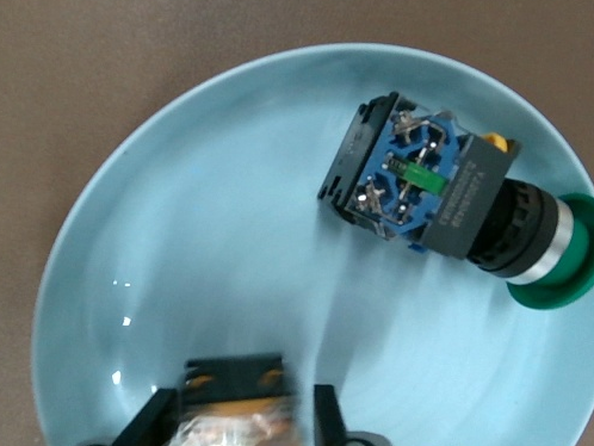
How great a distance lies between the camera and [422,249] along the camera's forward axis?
0.442 feet

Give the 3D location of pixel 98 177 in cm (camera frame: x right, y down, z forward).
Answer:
(-5.0, -1.2, 11.5)

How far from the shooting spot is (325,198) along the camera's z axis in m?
0.14

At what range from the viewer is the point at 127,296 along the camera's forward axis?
140 millimetres

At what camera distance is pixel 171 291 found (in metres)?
0.14

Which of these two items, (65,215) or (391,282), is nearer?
(65,215)

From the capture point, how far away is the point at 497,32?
15.3cm

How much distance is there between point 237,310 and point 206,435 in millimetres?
40

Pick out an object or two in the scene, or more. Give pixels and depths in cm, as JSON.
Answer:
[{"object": "green button", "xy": [450, 199], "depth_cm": 12.4}]

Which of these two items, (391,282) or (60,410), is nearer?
(60,410)

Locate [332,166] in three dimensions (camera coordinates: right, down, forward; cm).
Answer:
(1.1, -1.7, 14.4)

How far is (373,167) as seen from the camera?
12.0 centimetres

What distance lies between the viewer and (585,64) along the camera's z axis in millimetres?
161

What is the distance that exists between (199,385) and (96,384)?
0.04 meters

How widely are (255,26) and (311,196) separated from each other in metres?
0.05

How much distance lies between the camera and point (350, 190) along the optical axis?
0.12m
